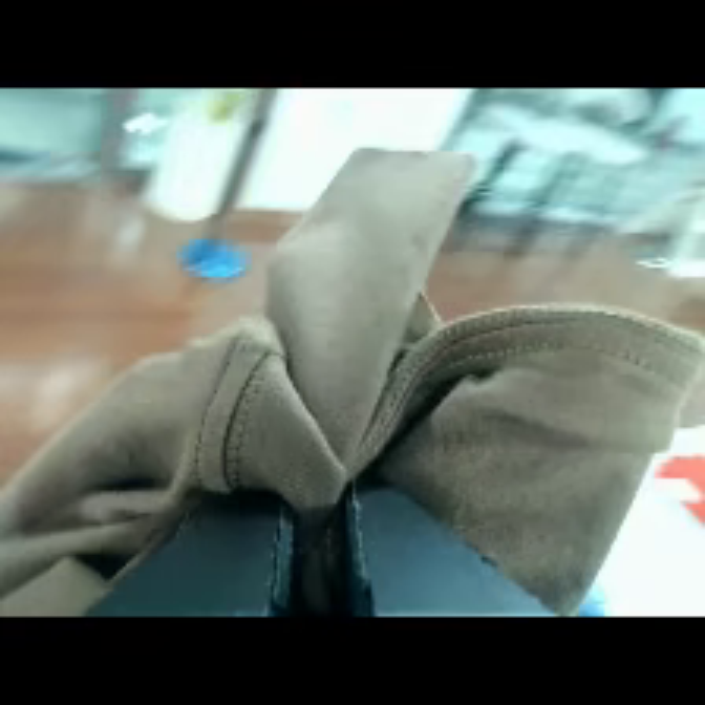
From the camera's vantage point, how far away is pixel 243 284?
1261 mm

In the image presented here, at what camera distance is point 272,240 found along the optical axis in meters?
1.421
